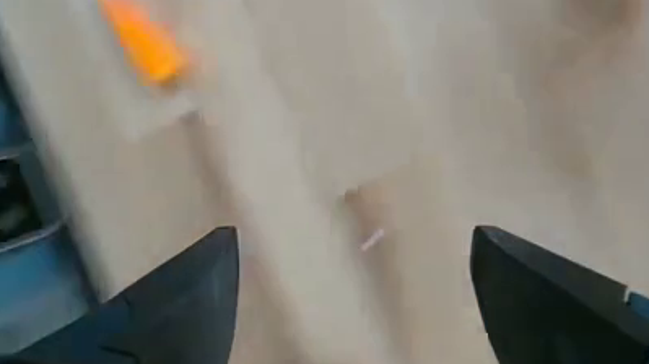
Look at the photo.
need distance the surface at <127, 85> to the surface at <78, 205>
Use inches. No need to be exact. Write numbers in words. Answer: Three inches
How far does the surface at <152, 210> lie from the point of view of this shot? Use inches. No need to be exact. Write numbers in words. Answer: Ten inches
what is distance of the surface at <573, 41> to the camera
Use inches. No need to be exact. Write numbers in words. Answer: Seven inches
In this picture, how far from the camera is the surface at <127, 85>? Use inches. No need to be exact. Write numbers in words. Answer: Nine inches
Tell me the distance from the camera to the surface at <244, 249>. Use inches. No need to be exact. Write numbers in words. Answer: Nine inches
